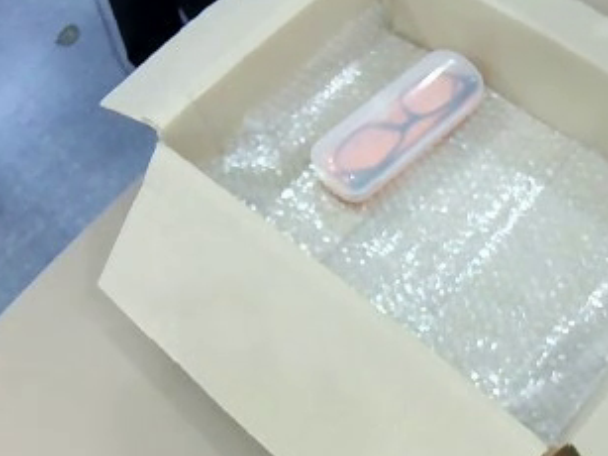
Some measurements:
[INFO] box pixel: (327,405)
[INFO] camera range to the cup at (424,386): Can't see any cup
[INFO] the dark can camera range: Not in this picture
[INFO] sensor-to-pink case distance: 581 mm
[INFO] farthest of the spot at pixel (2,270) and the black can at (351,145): No black can in view
